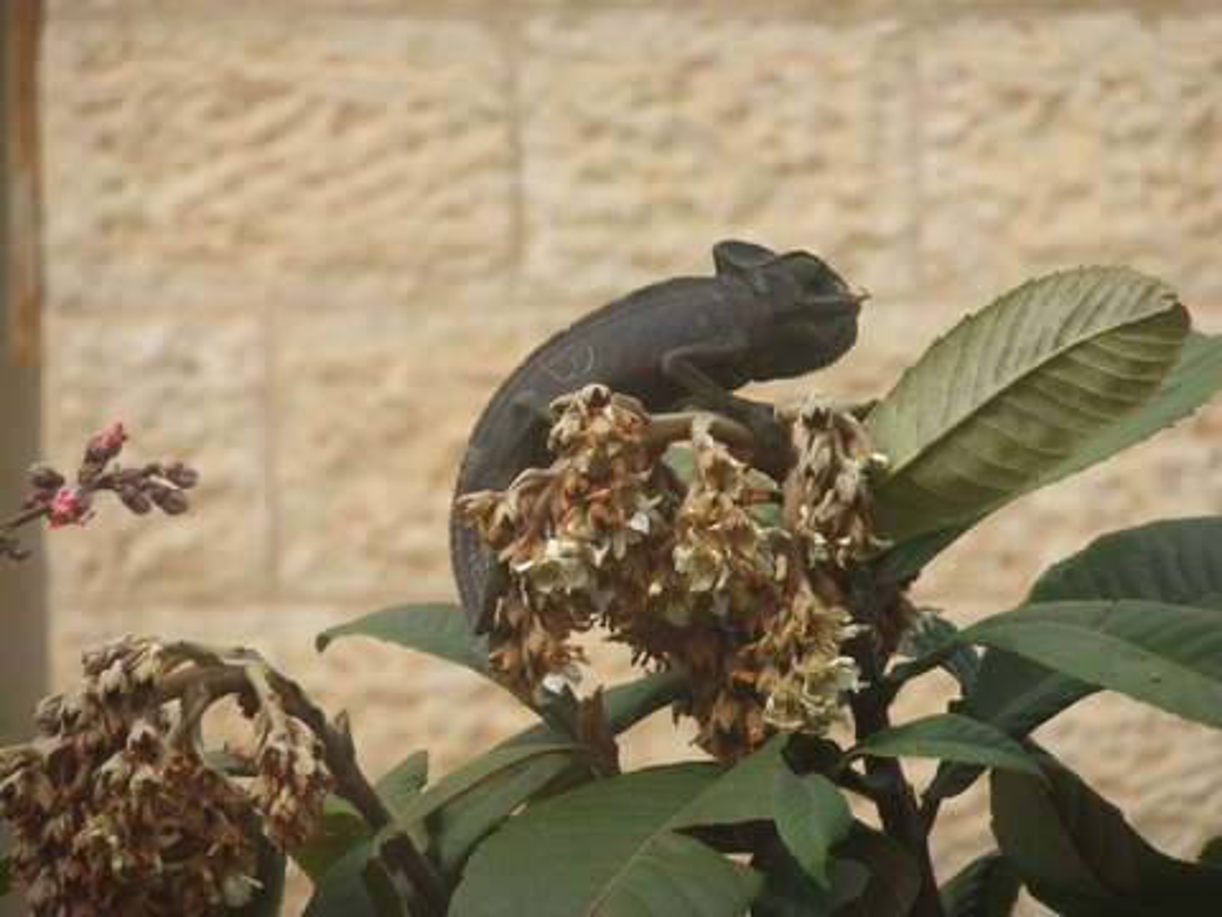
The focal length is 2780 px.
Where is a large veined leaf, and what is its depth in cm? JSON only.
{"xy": [1019, 393], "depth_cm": 83.9}
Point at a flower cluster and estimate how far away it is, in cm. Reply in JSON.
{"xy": [683, 566], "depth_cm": 79.4}
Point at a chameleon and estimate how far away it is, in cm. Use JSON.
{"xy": [655, 373], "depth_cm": 87.5}
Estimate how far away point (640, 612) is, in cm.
82.2
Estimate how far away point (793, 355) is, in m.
0.898
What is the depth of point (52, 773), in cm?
82.0
